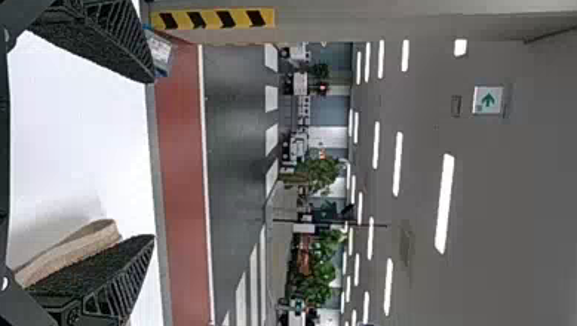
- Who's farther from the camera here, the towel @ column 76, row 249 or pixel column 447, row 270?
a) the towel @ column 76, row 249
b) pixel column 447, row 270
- b)
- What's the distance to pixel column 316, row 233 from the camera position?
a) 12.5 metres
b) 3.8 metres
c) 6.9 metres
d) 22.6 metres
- a)
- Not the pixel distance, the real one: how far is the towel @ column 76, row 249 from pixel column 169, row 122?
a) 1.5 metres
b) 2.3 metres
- b)
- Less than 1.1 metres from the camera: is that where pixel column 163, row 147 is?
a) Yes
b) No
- b)
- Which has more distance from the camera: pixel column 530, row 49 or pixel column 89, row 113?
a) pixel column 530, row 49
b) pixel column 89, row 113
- a)
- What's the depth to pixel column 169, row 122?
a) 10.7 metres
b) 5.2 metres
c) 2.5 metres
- c)
